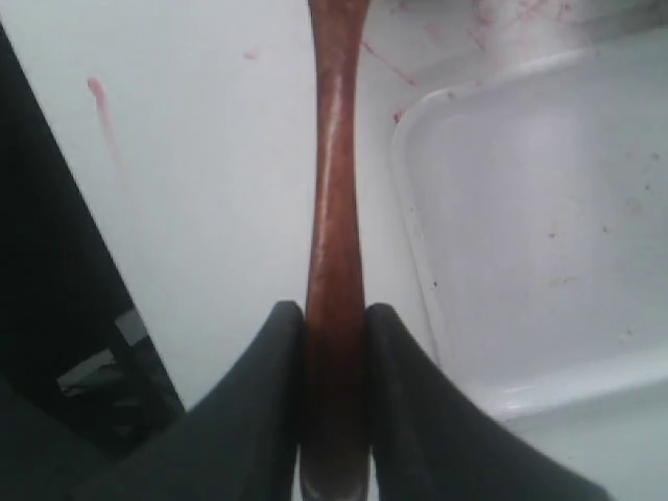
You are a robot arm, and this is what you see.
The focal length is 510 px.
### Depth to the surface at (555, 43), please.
246 mm.

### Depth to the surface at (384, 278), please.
278 mm.

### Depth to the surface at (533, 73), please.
250 mm.

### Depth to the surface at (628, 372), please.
295 mm.

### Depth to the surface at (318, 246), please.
107 mm.

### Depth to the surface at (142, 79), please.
250 mm.

